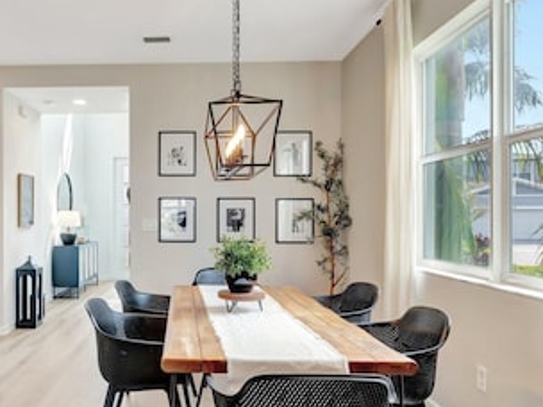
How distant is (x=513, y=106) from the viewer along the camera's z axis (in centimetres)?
302

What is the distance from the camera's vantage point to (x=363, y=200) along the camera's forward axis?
505cm

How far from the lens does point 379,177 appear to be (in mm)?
4662

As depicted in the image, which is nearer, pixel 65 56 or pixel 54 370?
pixel 54 370

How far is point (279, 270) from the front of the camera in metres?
5.53

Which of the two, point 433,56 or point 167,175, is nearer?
point 433,56

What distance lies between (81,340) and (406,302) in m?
3.13

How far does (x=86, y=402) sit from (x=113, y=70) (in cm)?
335

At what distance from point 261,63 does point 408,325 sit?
357 centimetres

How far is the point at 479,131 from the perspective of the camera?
3.33m

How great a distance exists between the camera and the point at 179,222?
213 inches

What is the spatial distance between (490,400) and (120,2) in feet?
11.2

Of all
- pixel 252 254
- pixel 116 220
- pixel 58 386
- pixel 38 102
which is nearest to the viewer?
pixel 252 254

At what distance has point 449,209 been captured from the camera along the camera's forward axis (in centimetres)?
376

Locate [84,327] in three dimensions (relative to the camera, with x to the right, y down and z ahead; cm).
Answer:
(-205, 136, 568)

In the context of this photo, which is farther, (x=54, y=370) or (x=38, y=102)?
(x=38, y=102)

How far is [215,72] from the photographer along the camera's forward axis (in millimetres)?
5503

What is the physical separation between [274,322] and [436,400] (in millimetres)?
1724

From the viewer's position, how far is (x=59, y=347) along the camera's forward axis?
4831 mm

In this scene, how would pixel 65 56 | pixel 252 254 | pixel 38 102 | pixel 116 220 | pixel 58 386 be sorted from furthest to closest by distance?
pixel 116 220, pixel 38 102, pixel 65 56, pixel 58 386, pixel 252 254

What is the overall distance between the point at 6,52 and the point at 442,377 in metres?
4.52

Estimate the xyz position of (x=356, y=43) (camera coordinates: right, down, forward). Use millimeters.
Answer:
(711, -1415, 5189)

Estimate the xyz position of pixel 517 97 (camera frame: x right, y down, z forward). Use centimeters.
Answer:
(117, -51, 300)
